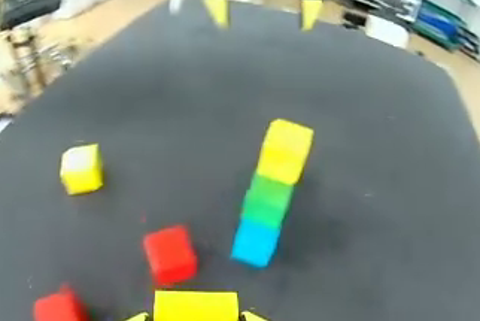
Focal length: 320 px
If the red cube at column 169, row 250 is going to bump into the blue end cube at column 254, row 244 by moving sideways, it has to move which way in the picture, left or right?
Right.
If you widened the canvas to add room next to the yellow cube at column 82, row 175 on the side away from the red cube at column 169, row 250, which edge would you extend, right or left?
Left.
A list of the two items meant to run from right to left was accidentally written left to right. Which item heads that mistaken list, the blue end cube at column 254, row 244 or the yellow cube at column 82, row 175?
The yellow cube.
